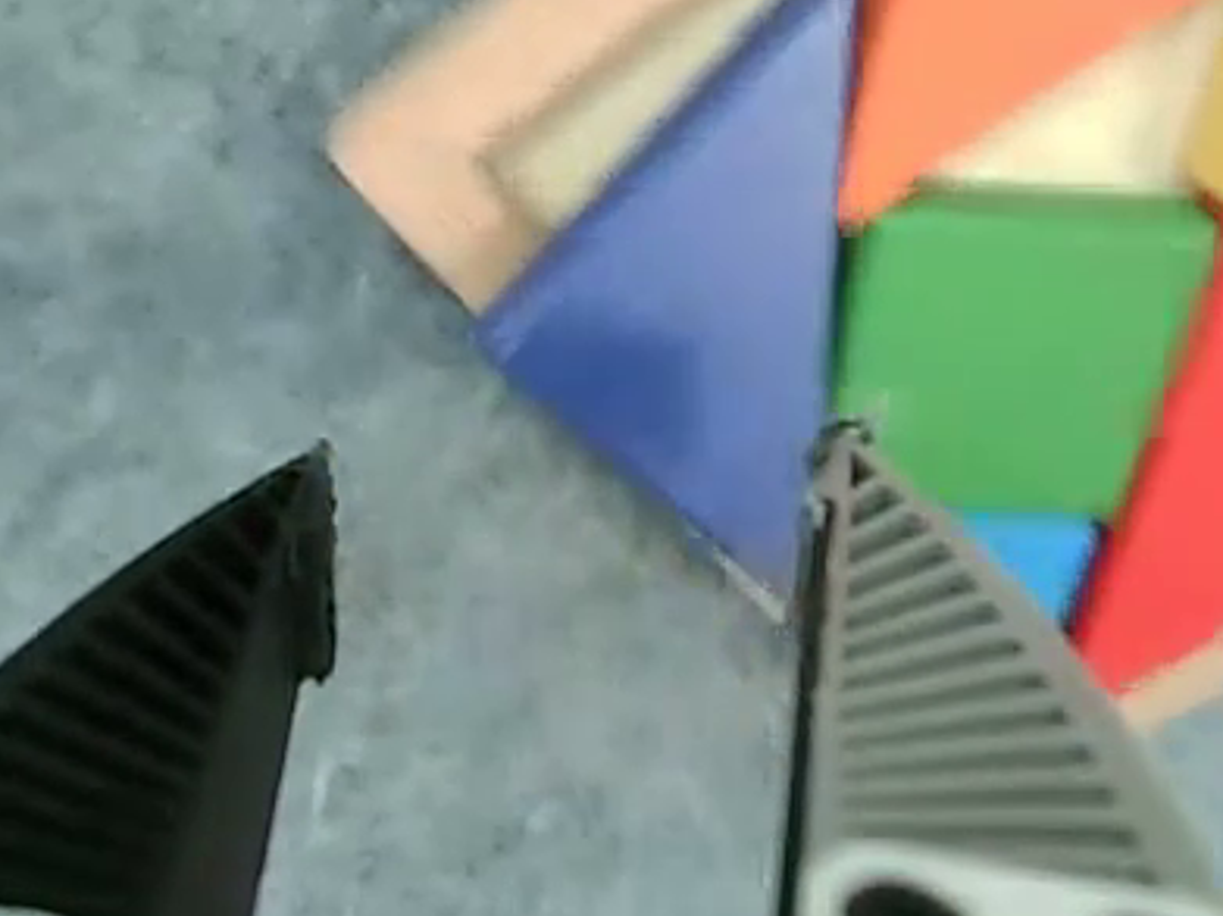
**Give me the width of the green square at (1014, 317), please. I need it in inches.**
It measures about 1.3 in.

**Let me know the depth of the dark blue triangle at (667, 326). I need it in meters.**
Roughly 0.136 m.

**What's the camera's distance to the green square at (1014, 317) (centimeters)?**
Roughly 13.7 cm from the viewpoint.

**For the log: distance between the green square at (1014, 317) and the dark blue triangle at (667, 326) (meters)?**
They're about 0.034 m apart.

